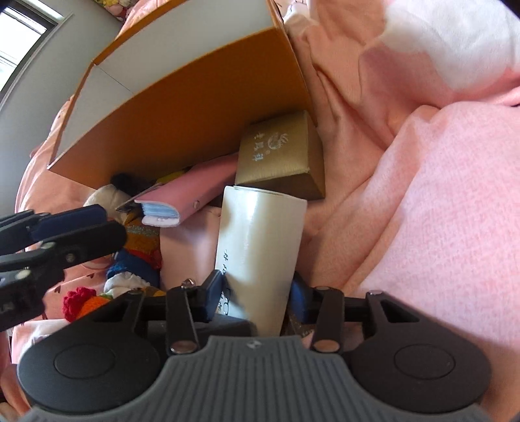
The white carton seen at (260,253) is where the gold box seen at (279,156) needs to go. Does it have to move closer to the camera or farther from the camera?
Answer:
closer
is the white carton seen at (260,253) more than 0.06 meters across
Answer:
nope
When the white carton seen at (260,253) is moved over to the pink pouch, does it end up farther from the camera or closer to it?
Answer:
farther
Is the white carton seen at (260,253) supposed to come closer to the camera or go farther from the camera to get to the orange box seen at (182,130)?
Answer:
farther
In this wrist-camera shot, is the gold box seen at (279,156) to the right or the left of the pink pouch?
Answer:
right
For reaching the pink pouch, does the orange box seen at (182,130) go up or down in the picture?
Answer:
down
